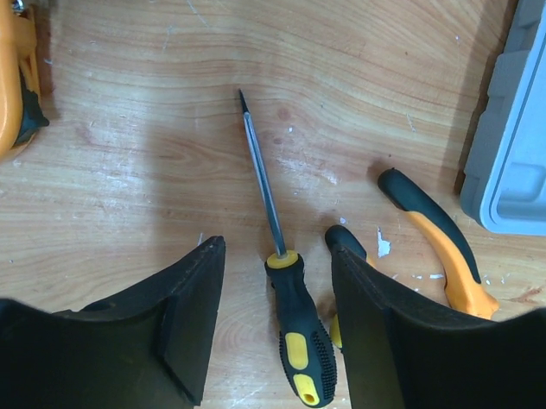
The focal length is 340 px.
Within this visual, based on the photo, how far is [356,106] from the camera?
14.8 cm

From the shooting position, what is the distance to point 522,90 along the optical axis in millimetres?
135

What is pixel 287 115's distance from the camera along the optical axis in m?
0.143

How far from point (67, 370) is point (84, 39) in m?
0.117

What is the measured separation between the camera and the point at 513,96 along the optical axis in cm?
13.7

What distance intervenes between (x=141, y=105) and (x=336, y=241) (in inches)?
3.86

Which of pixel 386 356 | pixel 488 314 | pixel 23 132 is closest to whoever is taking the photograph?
pixel 386 356

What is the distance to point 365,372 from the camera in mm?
82

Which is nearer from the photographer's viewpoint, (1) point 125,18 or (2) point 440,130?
(1) point 125,18

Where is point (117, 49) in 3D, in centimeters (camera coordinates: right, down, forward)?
(-5.6, -5.6, 12.3)

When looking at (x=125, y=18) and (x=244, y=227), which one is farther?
(x=244, y=227)

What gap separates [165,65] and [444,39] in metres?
0.120

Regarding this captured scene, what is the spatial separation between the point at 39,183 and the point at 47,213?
12 millimetres

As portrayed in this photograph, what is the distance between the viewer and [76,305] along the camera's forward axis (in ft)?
0.484

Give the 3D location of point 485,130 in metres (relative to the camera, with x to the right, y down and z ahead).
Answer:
(0.097, -0.034, 0.151)

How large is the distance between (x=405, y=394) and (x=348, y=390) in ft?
0.144

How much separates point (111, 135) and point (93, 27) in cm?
3.8

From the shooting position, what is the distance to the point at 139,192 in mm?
139

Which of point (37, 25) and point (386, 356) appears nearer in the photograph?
point (386, 356)

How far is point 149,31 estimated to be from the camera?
0.404 ft

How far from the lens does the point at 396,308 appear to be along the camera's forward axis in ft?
0.251

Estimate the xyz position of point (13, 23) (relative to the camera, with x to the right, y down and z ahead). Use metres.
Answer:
(-0.076, -0.053, 0.100)

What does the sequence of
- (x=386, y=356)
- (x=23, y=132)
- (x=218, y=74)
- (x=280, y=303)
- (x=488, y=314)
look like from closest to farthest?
(x=386, y=356), (x=23, y=132), (x=218, y=74), (x=280, y=303), (x=488, y=314)
